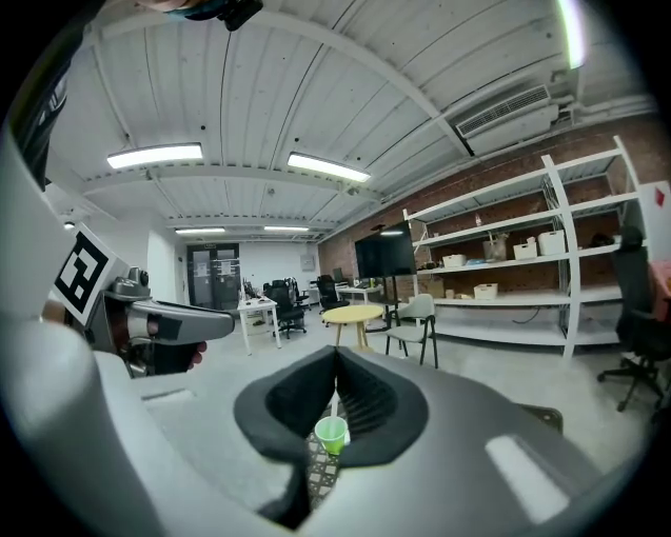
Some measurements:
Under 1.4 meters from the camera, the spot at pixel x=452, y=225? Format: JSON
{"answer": false}

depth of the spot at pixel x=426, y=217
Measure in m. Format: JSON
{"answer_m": 2.26}

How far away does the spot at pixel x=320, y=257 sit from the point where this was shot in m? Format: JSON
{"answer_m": 6.50}

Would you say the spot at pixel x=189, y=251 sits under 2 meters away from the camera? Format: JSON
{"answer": false}

